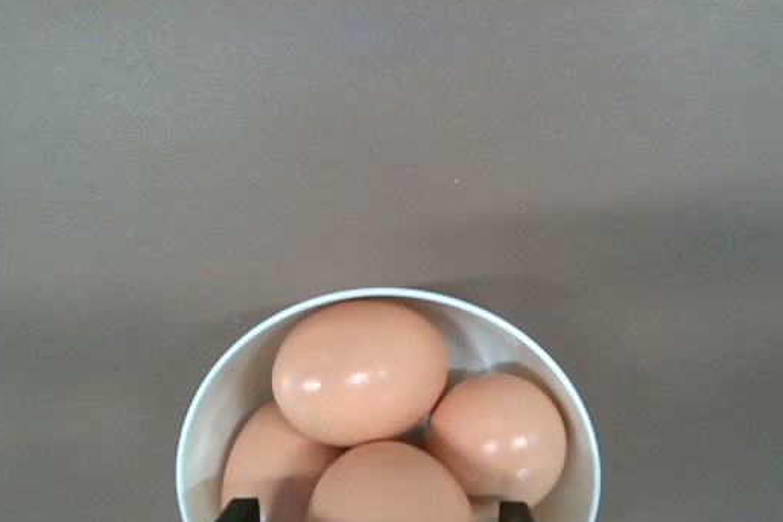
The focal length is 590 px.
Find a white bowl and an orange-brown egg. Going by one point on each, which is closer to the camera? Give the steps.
White bowl: at (484, 341), depth ≈ 18.5 cm
Orange-brown egg: at (497, 432), depth ≈ 16.3 cm
Compare the depths: 16.3 < 18.5
Closer to the camera: orange-brown egg
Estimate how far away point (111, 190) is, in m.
0.188
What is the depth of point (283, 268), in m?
0.195
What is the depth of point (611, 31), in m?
0.177
